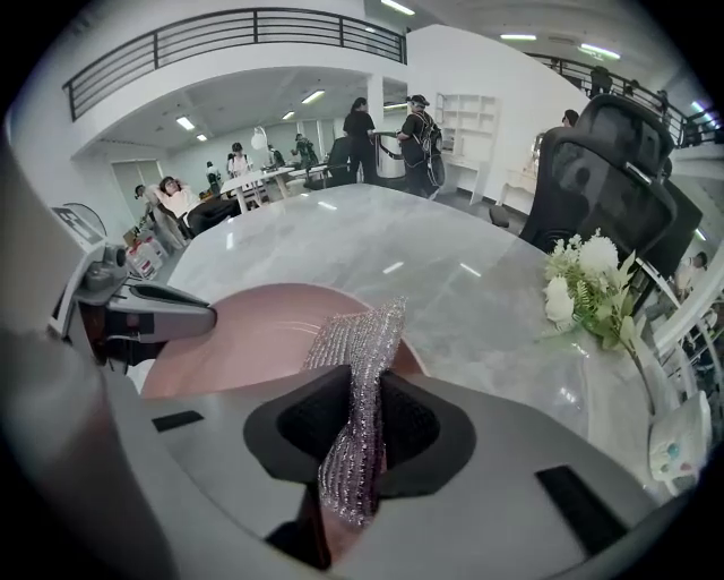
### checking depth order, the scrubber at (364, 340) or the pink plate at (243, 329) nearer the camera?
The scrubber, I think.

### I need to know which is nearer the camera, the point at (210, 330) or the point at (269, 193).
It's the point at (210, 330).

### Not the pixel distance, the real one: how far is the pink plate at (243, 329) from the scrubber at (364, 340)? Give it in cm.
13.9 cm or so.

### Looking at this photo, what's the depth of the point at (327, 224)? Give it in cm.
It's 34.6 cm away.

### How distant is the point at (463, 187) from the point at (327, 224)? Give it in cm.
I get 356.7 cm.

### Depth to the point at (354, 355), please. Give it in cm.
10.3 cm.

### i need the depth for the point at (456, 337)
Give it in cm.
15.3 cm or so.

### Relative to the camera, is the point at (463, 187) nearer than the point at (326, 175)?
No

